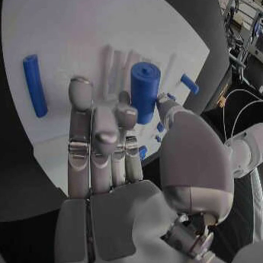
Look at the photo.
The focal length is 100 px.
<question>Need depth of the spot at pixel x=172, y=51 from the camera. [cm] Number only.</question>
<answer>14.1</answer>
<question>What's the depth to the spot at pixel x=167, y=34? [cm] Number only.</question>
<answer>11.7</answer>
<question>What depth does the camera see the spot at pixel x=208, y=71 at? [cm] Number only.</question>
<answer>26.8</answer>
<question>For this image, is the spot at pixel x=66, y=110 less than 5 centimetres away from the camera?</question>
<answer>no</answer>
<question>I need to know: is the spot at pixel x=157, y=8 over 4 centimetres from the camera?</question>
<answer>yes</answer>
